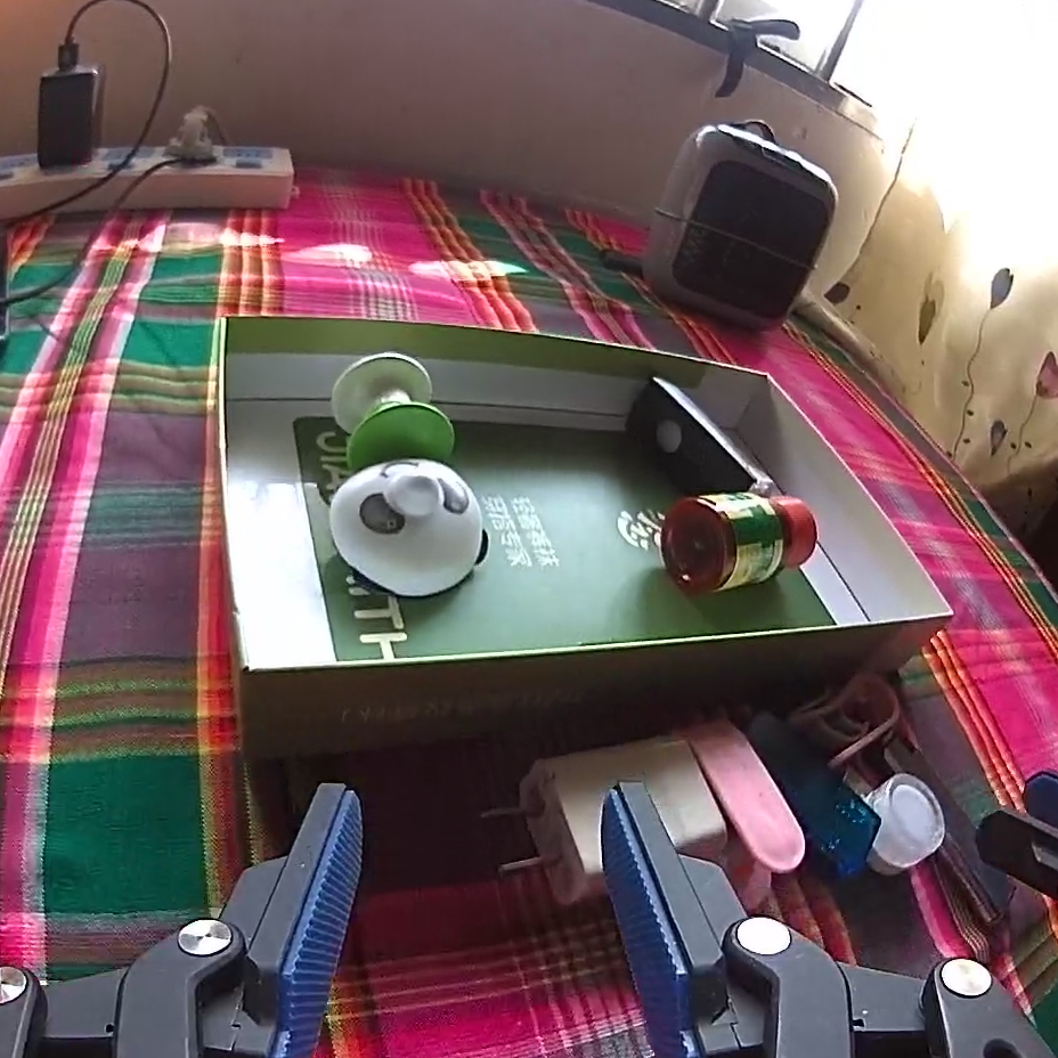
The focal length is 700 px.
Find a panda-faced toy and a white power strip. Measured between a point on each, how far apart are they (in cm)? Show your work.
Panda-faced toy: at (405, 518), depth ≈ 18.7 cm
White power strip: at (6, 188), depth ≈ 29.1 cm
Offset in the image plane ≈ 35.1 cm
Depth offset = 29.1 − 18.7 = 10.4 cm
Distance = √(offset in the image plane² + depth offset²) = √(35.1² + 10.4²) = 36.6 cm
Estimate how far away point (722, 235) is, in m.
0.38
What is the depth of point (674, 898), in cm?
8.5
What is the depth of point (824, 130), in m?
0.49
